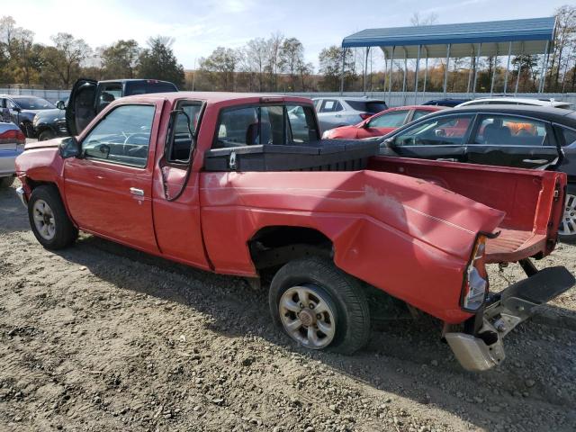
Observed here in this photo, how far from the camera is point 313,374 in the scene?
310 centimetres

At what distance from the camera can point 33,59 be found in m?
56.4

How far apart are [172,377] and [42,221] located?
11.0 feet

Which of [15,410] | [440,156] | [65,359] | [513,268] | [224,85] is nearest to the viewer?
[15,410]

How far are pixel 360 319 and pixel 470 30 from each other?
23.6 m

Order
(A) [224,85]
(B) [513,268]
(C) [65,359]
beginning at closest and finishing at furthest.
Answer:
(C) [65,359], (B) [513,268], (A) [224,85]

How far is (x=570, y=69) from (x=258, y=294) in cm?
4031

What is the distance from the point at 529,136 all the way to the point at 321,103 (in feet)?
32.1

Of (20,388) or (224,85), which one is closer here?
(20,388)

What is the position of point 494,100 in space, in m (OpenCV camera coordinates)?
(4.02, -2.25, 9.13)

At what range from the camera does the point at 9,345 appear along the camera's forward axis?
11.5ft

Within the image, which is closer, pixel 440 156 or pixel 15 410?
pixel 15 410

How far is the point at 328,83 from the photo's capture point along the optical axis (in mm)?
47156

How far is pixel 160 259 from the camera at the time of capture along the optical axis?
5.21 meters

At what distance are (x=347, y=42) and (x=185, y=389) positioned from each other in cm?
2413

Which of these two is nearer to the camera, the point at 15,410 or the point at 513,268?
the point at 15,410

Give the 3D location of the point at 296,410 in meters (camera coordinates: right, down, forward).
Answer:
(0.05, 1.15, 2.78)

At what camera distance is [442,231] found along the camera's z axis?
261 centimetres

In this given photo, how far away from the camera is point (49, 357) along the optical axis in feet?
10.9

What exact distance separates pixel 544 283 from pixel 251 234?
2090 mm

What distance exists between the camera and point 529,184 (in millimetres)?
3650

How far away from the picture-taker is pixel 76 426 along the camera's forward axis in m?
2.65

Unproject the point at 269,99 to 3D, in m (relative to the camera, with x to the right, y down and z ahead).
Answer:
(-0.17, -1.06, 4.28)
